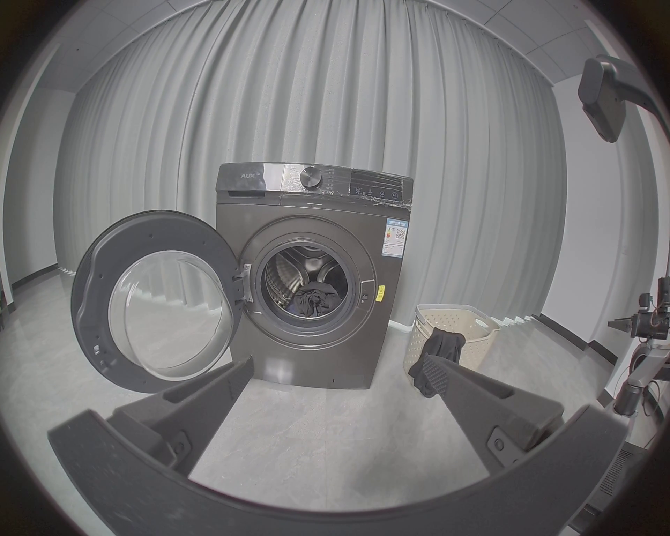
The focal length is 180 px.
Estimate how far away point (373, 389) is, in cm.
71.8
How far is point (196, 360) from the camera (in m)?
0.390
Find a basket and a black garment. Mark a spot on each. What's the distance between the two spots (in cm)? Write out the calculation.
Basket: at (478, 328), depth ≈ 75.7 cm
Black garment: at (317, 298), depth ≈ 71.5 cm
Offset in the image plane ≈ 83.5 cm
Depth offset = 75.7 − 71.5 = 4.2 cm
Total distance = √(offset in the image plane² + depth offset²) = √(83.5² + 4.2²) = 83.6 cm
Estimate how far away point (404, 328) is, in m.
1.216
